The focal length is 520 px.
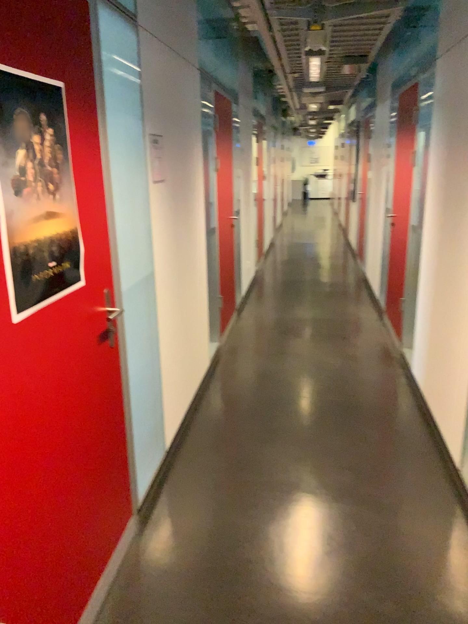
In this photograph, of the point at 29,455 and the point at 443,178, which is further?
the point at 443,178

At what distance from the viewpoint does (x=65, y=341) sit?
64.4 inches

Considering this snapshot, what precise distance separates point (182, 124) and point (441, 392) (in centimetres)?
213

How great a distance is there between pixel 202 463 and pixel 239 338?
2.05m

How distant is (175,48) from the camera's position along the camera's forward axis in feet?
9.72

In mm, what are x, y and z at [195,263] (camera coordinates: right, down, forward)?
(-240, -264, 3271)

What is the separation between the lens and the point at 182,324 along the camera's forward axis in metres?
3.31

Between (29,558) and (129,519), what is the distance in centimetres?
80

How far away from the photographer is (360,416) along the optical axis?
3273 mm

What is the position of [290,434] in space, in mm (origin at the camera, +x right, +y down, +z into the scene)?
(341, 769, 3100)

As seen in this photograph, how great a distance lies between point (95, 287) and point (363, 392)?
7.72 ft

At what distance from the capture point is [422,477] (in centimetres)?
264

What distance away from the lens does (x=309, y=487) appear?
259 cm

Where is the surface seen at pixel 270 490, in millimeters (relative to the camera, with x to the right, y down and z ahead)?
(186, 917, 2574)

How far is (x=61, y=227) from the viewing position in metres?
1.44

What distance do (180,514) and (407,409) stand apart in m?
1.68

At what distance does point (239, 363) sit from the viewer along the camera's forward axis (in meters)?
4.21

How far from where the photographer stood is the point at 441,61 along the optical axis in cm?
268

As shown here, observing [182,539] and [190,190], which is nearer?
[182,539]

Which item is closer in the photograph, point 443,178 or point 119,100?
point 119,100

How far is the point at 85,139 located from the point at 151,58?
0.85 meters

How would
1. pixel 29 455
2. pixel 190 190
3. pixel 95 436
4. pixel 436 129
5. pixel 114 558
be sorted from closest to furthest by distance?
pixel 29 455, pixel 95 436, pixel 114 558, pixel 436 129, pixel 190 190

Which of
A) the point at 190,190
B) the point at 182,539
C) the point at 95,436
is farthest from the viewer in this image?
the point at 190,190
